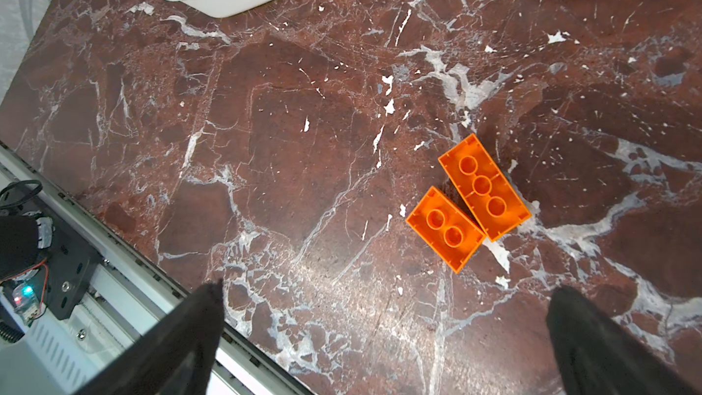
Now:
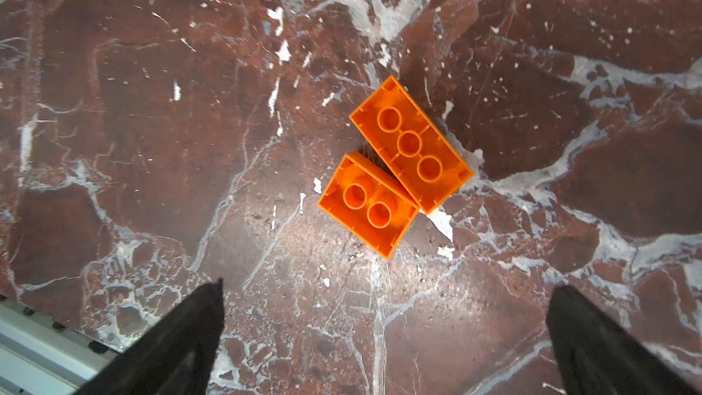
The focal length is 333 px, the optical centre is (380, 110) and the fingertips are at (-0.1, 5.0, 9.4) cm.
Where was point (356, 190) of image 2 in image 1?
[436, 215]
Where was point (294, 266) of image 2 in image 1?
[376, 273]
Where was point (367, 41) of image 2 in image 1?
[453, 107]
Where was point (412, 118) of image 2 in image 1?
[485, 167]
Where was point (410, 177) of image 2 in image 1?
[481, 211]
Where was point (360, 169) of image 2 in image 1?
[442, 199]
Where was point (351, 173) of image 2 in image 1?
[433, 201]
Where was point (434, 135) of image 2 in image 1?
[502, 182]
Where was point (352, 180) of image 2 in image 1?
[434, 207]
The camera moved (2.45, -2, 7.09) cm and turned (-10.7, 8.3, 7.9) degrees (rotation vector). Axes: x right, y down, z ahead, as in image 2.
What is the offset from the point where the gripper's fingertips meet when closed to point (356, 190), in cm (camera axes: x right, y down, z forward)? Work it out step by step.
Same point in image 1: (436, 215)
Lens distortion: small, but non-square pixels can throw off triangulation
Estimated depth ~ 18.7 cm
Right of the camera ~ -1.3 cm
Down from the camera ~ 4.2 cm
From the fingertips = (right, down, depth) - fingertips = (-1.3, 4.2, 18.7) - (-0.1, 5.0, 9.4) = (-1.2, -0.8, 9.3) cm
Would closing now pinch that exact spot? no
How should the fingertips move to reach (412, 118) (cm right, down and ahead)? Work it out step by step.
Same point in image 1: (485, 167)
Lens distortion: small, but non-square pixels can throw off triangulation
Estimated depth ~ 17.8 cm
Right of the camera = (x - centre x) * depth / focal length = (412 - 380) * 17.8 / 333 = 1.7 cm
Down from the camera = (y - centre y) * depth / focal length = (118 - 110) * 17.8 / 333 = 0.4 cm
From the fingertips = (right, down, depth) - fingertips = (1.7, 0.4, 17.8) - (-0.1, 5.0, 9.4) = (1.8, -4.6, 8.4) cm
Would closing now pinch that exact spot? no
